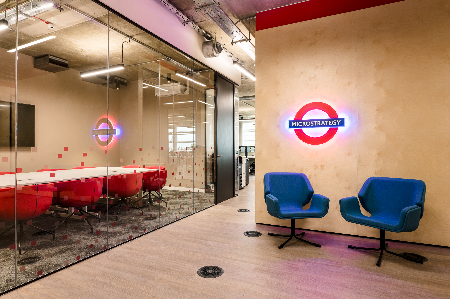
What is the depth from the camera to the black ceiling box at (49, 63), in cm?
255.5
